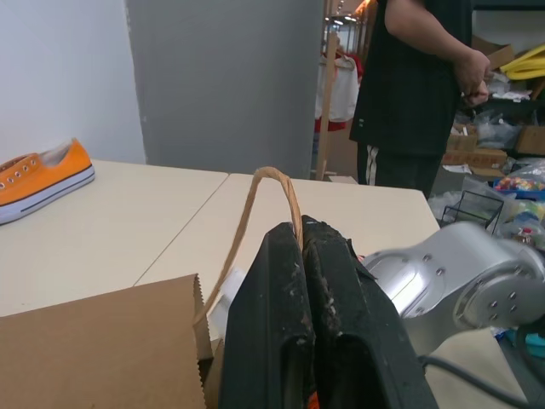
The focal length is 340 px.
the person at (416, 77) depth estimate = 0.88 m
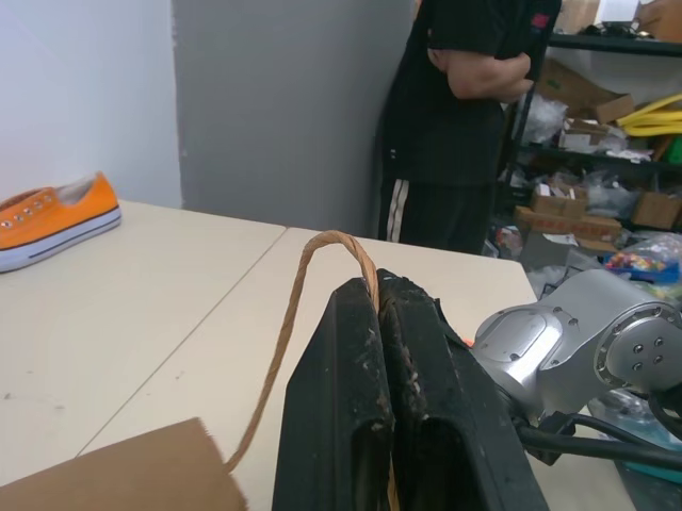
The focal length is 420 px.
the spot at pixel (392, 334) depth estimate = 0.07 m
